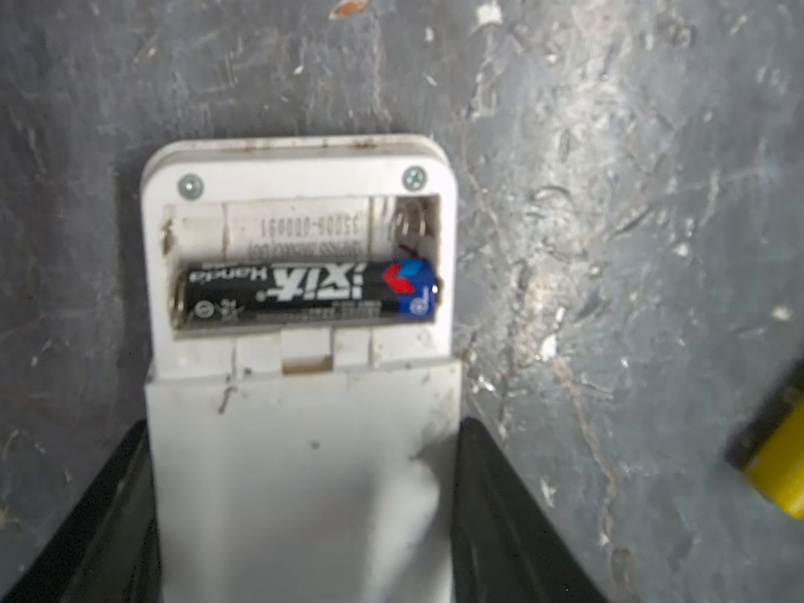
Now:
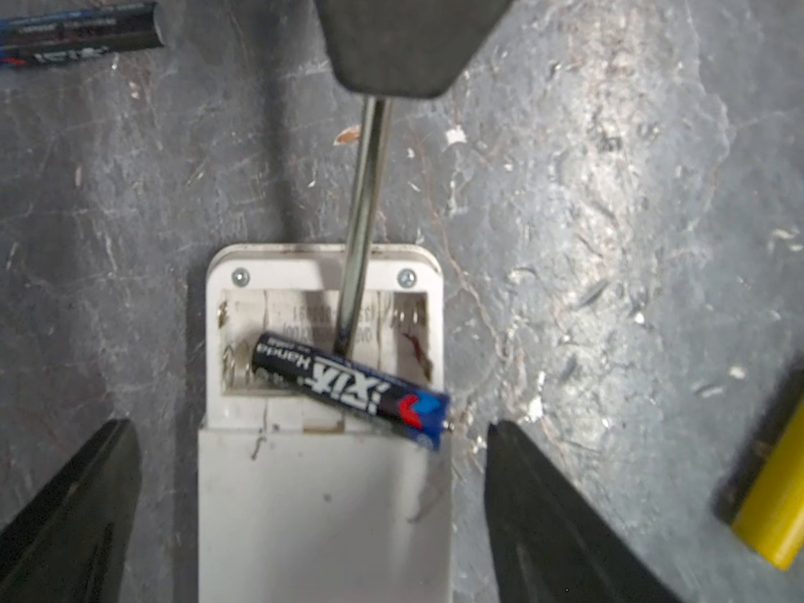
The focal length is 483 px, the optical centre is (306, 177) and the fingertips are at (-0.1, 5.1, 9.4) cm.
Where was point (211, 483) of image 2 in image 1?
[166, 445]
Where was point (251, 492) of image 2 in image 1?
[218, 451]
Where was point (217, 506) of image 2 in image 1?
[175, 470]
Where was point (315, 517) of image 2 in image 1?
[299, 468]
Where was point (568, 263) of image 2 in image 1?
[609, 182]
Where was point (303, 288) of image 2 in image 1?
[275, 197]
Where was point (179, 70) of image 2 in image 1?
out of view
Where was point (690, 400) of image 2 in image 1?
[723, 342]
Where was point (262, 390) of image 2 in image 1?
[227, 328]
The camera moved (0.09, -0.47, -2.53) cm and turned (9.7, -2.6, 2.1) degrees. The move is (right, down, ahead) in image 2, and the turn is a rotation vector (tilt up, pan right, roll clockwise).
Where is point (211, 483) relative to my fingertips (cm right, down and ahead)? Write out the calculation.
In image 1: (166, 445)
Lens distortion: small, but non-square pixels can throw off triangulation
Depth by eye ≈ 10.5 cm
Right of the camera ≈ -2.1 cm
Down from the camera ≈ 6.2 cm
From the fingertips = (right, down, depth) - fingertips = (-2.1, 6.2, 10.5) - (-0.1, 5.1, 9.4) = (-2.0, 1.1, 1.1) cm
Would the fingertips close on that exact spot? maybe
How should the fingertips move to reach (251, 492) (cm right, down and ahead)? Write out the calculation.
In image 1: (218, 451)
Lens distortion: small
Without the rotation = (218, 451) rotated by (-9.7, 2.6, -2.1) degrees = (244, 572)
Parallax in y = 572 - 492 = 80 px
Pixels from centre = 572 - 177 = 395 px
Depth = (focal length · move down - pixels from centre · move ahead) / parallax = (483 · (-0.47) - 395 · (-2.53)) / 80 = (-227.01 - (-999.35)) / 80 = 772.34 / 80 = 9.7 cm
Right of the camera ≈ -1.1 cm
Down from the camera ≈ 5.9 cm
From the fingertips = (right, down, depth) - fingertips = (-1.1, 5.9, 9.7) - (-0.1, 5.1, 9.4) = (-1.0, 0.8, 0.3) cm
Would the fingertips close on that exact spot? yes
